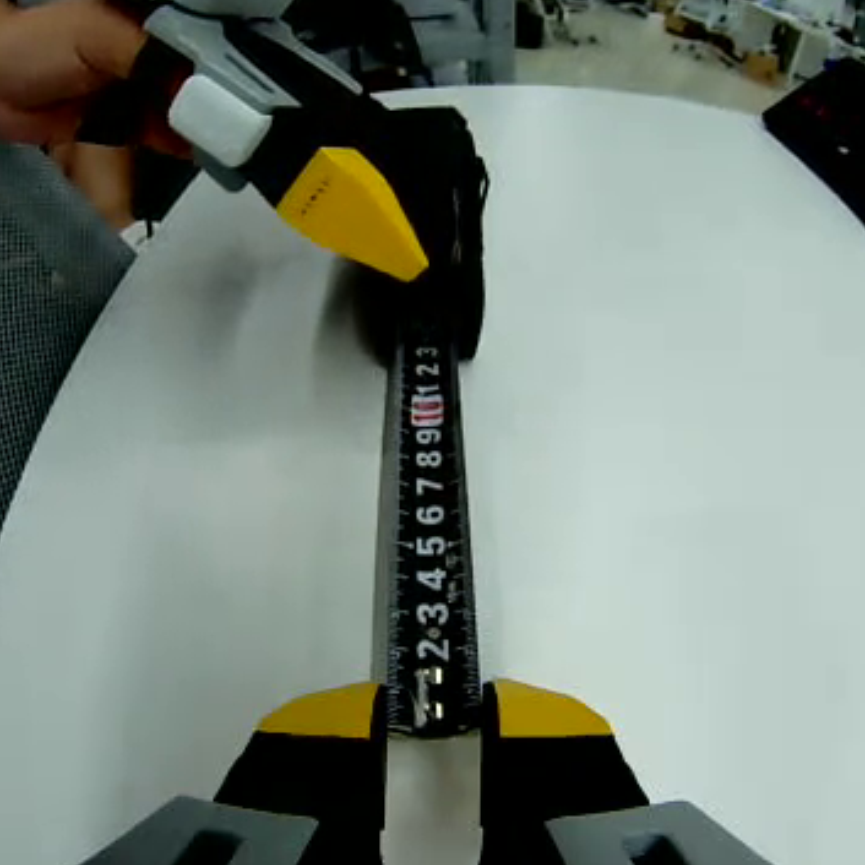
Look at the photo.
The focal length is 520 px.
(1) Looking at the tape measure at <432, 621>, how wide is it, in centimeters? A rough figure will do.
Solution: 2 centimeters.
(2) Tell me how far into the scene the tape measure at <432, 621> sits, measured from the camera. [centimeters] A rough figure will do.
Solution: 12 centimeters.
